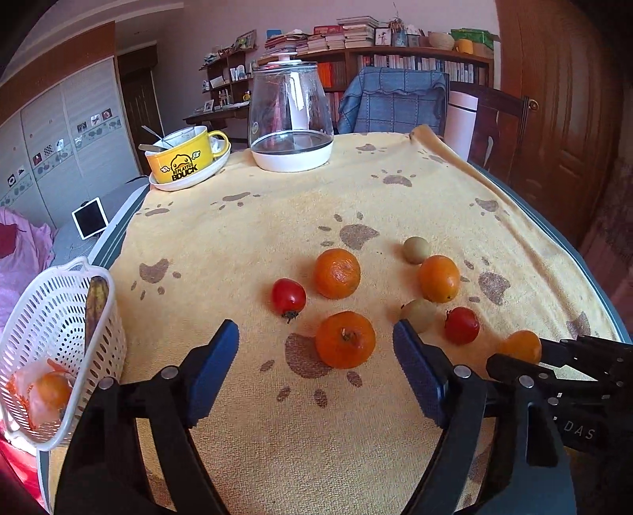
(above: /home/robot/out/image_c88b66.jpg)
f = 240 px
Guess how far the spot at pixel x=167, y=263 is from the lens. About 9.7in.
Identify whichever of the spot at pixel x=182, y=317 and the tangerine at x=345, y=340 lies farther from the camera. The spot at pixel x=182, y=317.
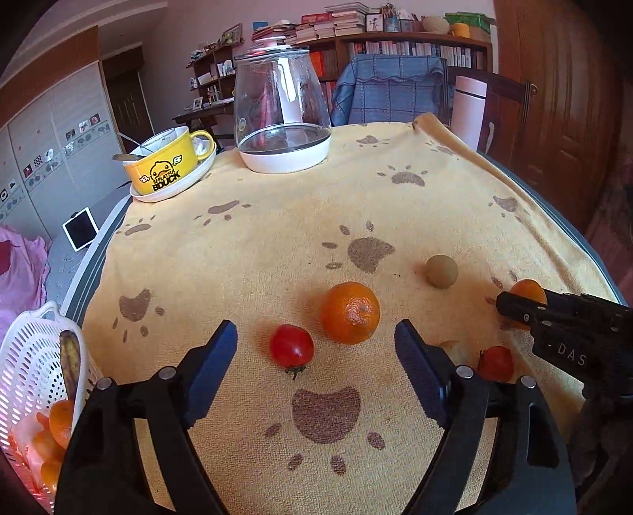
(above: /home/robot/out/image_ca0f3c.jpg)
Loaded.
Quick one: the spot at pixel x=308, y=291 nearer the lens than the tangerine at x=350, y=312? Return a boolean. False
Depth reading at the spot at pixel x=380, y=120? About 40.0in.
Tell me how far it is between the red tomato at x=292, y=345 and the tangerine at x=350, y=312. About 1.6in.
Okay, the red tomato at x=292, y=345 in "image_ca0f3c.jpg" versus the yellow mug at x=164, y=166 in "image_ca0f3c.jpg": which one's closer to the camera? The red tomato.
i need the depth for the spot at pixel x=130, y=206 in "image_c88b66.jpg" About 16.0in.
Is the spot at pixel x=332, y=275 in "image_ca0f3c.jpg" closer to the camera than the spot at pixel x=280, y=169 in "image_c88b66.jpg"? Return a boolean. True
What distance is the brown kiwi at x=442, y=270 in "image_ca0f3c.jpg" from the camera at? About 6.8in.
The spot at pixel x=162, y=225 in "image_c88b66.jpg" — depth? About 11.7in.
